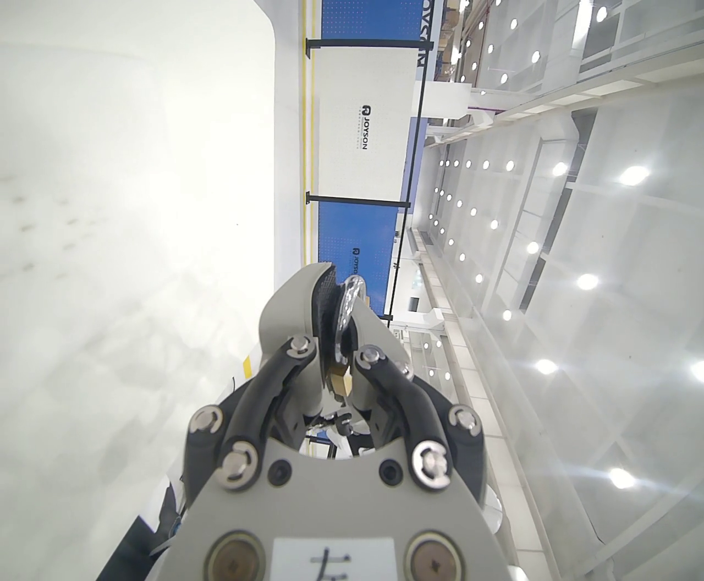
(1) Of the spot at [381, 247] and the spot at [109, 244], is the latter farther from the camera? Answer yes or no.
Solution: No
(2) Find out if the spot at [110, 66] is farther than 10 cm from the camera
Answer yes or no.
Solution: Yes
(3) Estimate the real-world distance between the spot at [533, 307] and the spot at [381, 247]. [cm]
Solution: 779 cm
